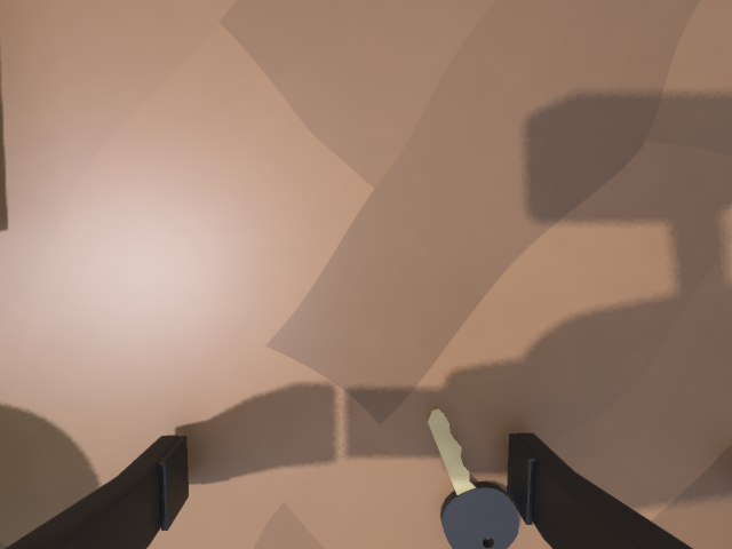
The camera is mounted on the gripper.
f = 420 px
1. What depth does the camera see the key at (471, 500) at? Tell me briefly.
Looking through the camera, the key at (471, 500) is about 14.2 centimetres away.
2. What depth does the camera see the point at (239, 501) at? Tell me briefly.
Looking through the camera, the point at (239, 501) is about 14.5 centimetres away.
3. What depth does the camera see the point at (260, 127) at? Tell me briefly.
Looking through the camera, the point at (260, 127) is about 13.0 centimetres away.
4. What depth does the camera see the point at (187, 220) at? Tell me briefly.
Looking through the camera, the point at (187, 220) is about 13.3 centimetres away.
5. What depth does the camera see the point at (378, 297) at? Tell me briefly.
Looking through the camera, the point at (378, 297) is about 13.7 centimetres away.
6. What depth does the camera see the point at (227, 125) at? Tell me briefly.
Looking through the camera, the point at (227, 125) is about 13.0 centimetres away.
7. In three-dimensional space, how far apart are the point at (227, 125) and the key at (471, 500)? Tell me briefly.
The point at (227, 125) and the key at (471, 500) are 14.5 centimetres apart.
